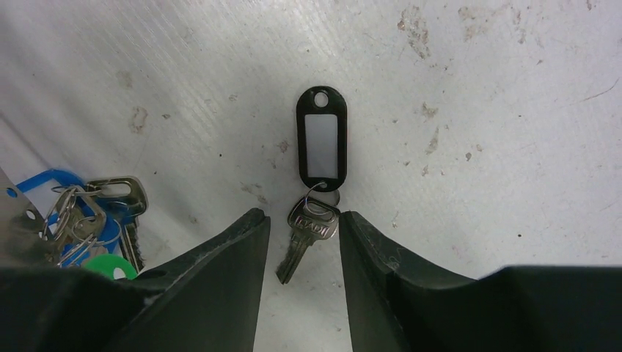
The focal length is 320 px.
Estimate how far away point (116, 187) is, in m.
0.144
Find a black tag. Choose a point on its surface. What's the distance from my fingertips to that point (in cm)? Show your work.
Where the fingertips would meet: pixel (302, 214), depth ~ 14.9 cm
Black tag: pixel (320, 115), depth ~ 14.0 cm
Ahead = object depth - fingertip depth = 14.0 - 14.9 = -0.9 cm
Right of the fingertips ~ 0.8 cm
Down from the fingertips ~ -4.5 cm
Straight-line distance = sqrt(ahead**2 + right**2 + down**2) = sqrt((-0.9)**2 + 0.8**2 + (-4.5)**2) = 4.7 cm
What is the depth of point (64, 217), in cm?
13.5
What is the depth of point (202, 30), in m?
0.125
